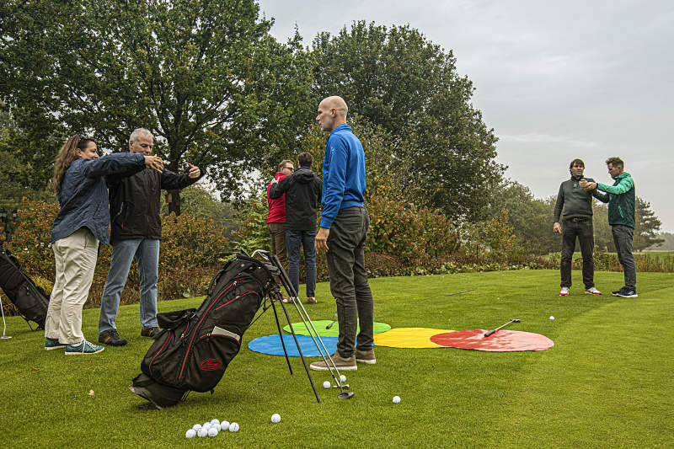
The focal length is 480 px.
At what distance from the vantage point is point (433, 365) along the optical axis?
148 inches

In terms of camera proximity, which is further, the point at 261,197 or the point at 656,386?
the point at 261,197

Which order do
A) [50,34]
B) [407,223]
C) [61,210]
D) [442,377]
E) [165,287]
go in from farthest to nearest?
[50,34] > [407,223] > [165,287] > [61,210] > [442,377]

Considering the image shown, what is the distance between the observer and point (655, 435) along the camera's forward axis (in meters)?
2.38

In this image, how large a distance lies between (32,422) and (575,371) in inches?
140

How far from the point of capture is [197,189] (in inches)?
1406

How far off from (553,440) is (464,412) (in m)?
0.52

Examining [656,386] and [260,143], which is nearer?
[656,386]

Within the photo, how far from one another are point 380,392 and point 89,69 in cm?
2028

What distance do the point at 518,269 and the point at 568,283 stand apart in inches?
235

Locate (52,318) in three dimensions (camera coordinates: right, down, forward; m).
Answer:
(-2.59, 0.86, 4.33)

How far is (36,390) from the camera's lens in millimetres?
3219

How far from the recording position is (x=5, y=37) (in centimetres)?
1869

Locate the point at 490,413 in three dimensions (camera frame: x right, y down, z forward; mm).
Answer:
(879, 1079, 2717)

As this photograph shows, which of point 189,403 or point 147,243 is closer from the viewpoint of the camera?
point 189,403

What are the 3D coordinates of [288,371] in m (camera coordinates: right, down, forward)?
(-0.37, 1.13, 3.65)

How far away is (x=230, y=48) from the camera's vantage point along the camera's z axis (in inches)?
824

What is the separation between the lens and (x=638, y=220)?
70.8 metres

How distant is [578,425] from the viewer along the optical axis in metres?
2.52

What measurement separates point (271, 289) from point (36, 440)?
1467mm

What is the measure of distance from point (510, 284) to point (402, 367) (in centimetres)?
649

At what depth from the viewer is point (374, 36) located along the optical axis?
1160 inches

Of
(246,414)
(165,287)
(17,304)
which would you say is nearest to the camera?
(246,414)
